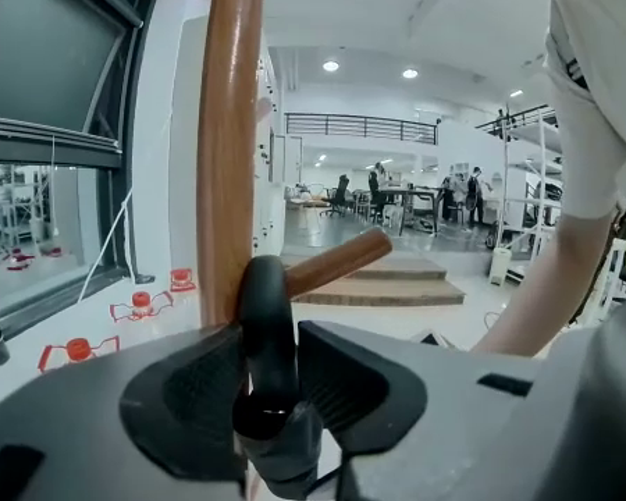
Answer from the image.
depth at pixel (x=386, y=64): 5.01 m
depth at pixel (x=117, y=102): 0.62 m
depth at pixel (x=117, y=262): 0.91 m
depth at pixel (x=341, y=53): 4.76 m
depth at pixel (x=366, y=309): 1.71 m
